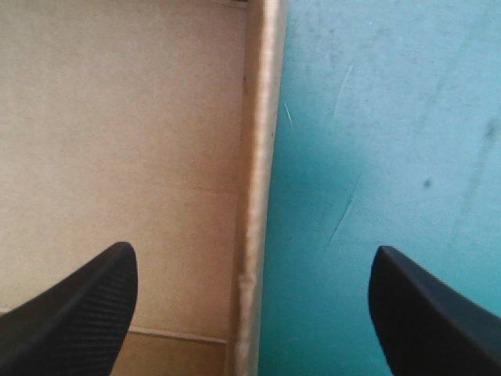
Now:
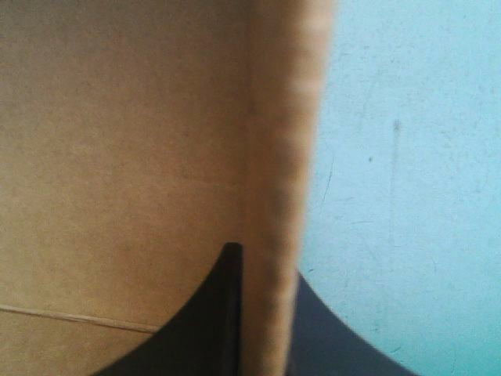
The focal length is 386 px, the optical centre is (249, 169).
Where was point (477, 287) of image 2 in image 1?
out of view
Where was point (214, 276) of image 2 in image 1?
on the gripper
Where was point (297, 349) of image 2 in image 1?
on the gripper
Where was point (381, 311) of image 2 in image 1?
out of view
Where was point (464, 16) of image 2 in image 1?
out of view
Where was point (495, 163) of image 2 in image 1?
out of view
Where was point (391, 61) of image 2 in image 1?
out of view
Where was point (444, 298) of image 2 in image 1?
out of view
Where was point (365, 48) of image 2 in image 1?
out of view
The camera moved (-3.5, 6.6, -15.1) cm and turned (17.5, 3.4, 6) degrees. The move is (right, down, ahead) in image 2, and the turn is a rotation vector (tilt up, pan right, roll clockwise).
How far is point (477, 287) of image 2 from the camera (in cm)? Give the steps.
Same point in image 1: out of view, so can't triangulate
Estimated depth ~ 31.9 cm
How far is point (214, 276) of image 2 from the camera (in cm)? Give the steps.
Same point in image 1: it moves with the camera, so can't triangulate
Estimated depth ~ 9.6 cm
